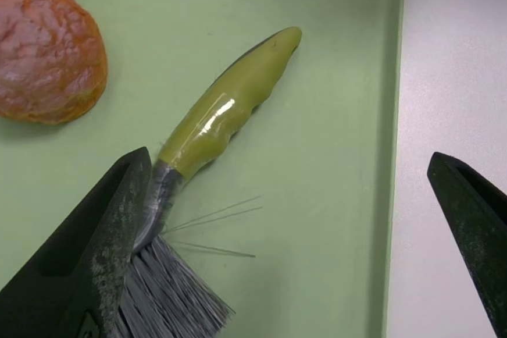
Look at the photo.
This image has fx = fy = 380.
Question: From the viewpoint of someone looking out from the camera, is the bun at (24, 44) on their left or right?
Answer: left

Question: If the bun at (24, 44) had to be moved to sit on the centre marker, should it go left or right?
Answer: right

